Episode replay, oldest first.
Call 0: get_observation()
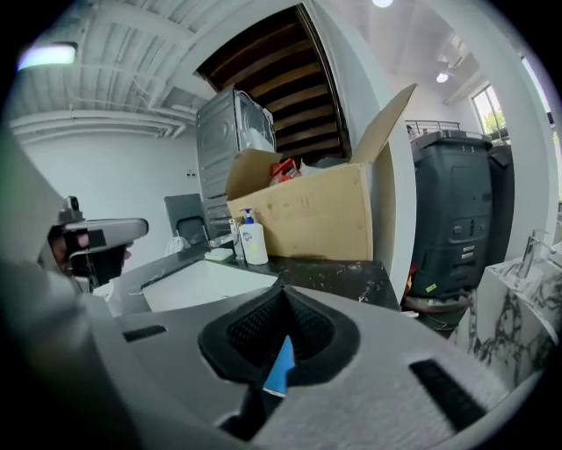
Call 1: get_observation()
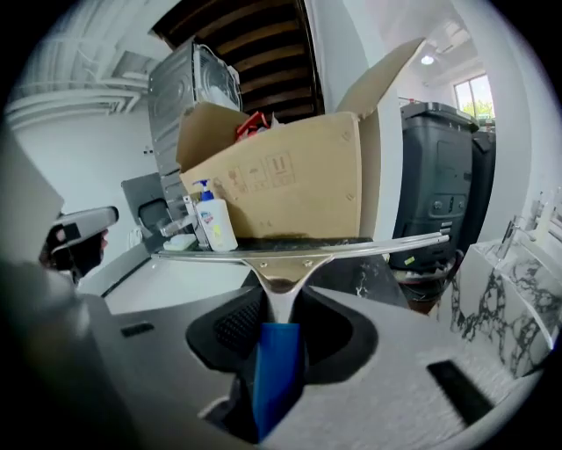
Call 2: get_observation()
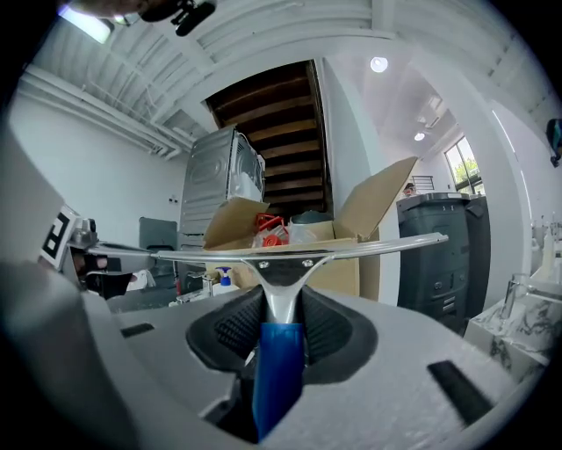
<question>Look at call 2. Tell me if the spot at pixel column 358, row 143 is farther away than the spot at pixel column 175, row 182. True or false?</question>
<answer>False.</answer>
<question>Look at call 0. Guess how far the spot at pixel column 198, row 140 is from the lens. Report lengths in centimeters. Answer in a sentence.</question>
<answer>Relative to the camera, the spot at pixel column 198, row 140 sits at a depth of 91.5 cm.</answer>
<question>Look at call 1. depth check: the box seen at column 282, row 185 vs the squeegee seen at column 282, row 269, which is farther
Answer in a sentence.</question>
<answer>Ranking the box seen at column 282, row 185 and the squeegee seen at column 282, row 269 by depth, the farther comes out as the box.</answer>
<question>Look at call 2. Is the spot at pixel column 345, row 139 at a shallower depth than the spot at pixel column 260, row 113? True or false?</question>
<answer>True.</answer>
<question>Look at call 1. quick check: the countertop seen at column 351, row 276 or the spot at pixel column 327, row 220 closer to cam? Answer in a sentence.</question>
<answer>Of the countertop seen at column 351, row 276 and the spot at pixel column 327, row 220, the shallower in depth is the countertop seen at column 351, row 276.</answer>
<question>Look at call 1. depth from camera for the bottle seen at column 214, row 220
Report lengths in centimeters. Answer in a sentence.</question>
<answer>The camera sees the bottle seen at column 214, row 220 at a depth of 31.5 cm.</answer>
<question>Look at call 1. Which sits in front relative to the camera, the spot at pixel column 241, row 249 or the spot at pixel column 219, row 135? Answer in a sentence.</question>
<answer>Comparing the spot at pixel column 241, row 249 with the spot at pixel column 219, row 135, the nearer to the camera is the spot at pixel column 241, row 249.</answer>
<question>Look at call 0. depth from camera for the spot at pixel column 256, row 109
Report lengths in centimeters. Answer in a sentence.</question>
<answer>From the lens, the spot at pixel column 256, row 109 is about 92.5 cm away.</answer>
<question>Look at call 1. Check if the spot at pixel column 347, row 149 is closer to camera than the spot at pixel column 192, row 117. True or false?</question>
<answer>True.</answer>
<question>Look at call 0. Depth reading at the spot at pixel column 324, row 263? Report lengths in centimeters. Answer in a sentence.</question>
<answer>From the look of it, the spot at pixel column 324, row 263 is 39.5 cm from the camera.</answer>
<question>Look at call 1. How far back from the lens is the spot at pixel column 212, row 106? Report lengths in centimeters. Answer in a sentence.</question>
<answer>The spot at pixel column 212, row 106 appears at a camera distance of 32.5 cm.</answer>
